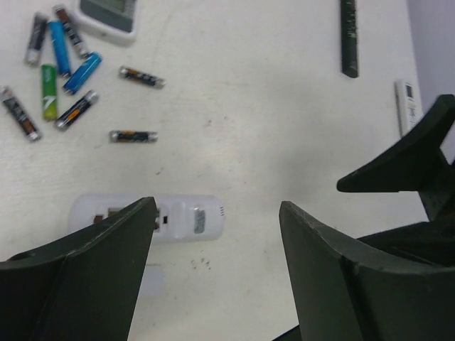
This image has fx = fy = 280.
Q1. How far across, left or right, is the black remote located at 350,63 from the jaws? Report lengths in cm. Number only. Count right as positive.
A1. 21.2

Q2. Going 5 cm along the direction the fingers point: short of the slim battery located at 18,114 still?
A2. yes

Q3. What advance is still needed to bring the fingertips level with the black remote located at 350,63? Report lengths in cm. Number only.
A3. 36.9

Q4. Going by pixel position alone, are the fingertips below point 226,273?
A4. no

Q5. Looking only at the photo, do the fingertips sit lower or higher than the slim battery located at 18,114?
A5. lower

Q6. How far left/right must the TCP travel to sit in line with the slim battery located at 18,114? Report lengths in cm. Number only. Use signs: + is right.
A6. -15.1

